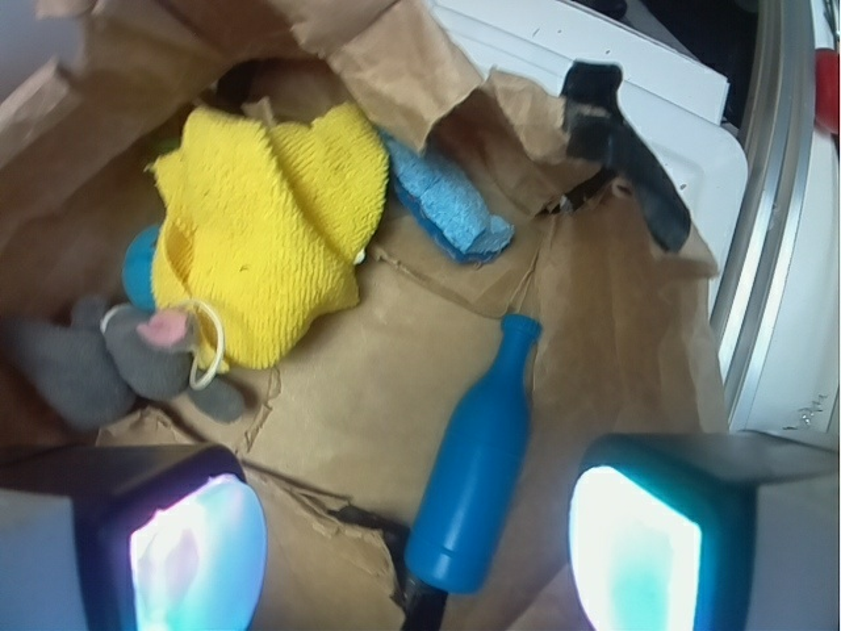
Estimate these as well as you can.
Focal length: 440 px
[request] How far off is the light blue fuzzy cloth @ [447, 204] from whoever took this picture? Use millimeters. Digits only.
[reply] 169
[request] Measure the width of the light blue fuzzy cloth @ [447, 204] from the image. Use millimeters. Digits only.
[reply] 29
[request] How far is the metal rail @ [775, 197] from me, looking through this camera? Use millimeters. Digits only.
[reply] 208
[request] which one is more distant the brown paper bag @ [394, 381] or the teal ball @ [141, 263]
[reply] brown paper bag
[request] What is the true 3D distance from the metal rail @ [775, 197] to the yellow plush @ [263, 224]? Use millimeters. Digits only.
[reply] 251
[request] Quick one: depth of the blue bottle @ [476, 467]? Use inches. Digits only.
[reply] 6.4
